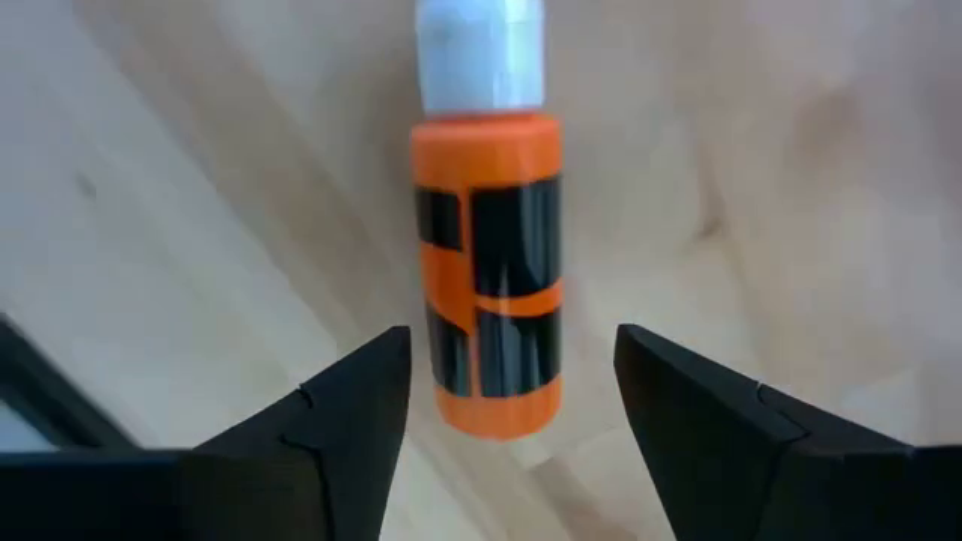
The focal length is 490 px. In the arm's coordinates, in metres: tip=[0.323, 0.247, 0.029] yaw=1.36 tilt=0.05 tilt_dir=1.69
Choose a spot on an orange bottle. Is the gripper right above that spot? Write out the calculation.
Orange bottle: at (486, 251)
Spot straight below the gripper: (525, 350)
Gap right in the image ~ -0.010 m
Gap up in the image ~ 0.027 m
Image right, in the arm's axes = (cos(yaw), sin(yaw)) = (cos(1.36), sin(1.36)) = (0.209, 0.978)
Image up, in the arm's axes = (-sin(yaw), cos(yaw)) = (-0.978, 0.209)
Move = gap right * image right + gap up * image up = -0.010 * (0.209, 0.978) + 0.027 * (-0.978, 0.209) = (-0.028, -0.004) m
Target = tip + move = (0.323, 0.247) + (-0.028, -0.004) = (0.295, 0.243) m
Length of the move = sqrt((-0.028)**2 + (-0.004)**2) = 0.028 m
Lined up (within 0.02 m)? 0.028 >= 0.02, so no
